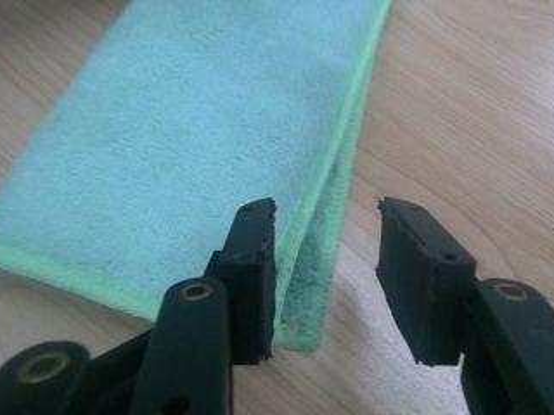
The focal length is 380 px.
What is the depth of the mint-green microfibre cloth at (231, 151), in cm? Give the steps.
Real size ~ 13.4 cm
Opposite edges: (50, 114), (348, 176)
Apparent size = sqrt((348 - 50)**2 + (176 - 114)**2) = 304 px
Distance = focal length * real size / apparent size = 380 * 13.4 / 304 = 16.8 cm
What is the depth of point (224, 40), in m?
0.183
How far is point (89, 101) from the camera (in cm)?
16.8
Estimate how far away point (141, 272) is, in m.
0.122
